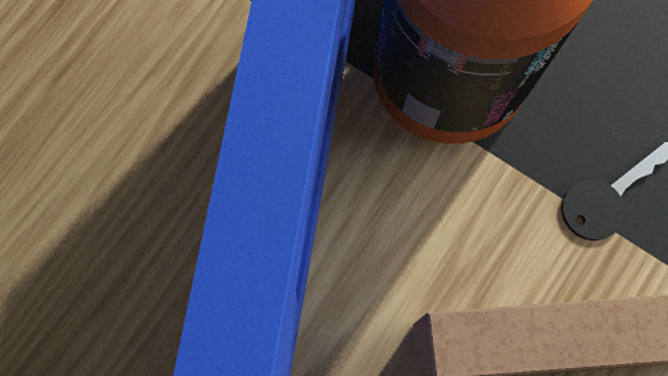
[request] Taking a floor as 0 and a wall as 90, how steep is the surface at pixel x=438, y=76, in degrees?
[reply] 90 degrees
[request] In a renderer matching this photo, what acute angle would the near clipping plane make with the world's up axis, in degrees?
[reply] 76 degrees
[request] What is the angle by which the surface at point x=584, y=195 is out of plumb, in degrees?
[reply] 90 degrees
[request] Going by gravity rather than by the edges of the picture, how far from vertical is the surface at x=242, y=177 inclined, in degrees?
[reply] 90 degrees
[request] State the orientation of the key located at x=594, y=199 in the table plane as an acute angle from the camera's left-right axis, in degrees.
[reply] 47 degrees
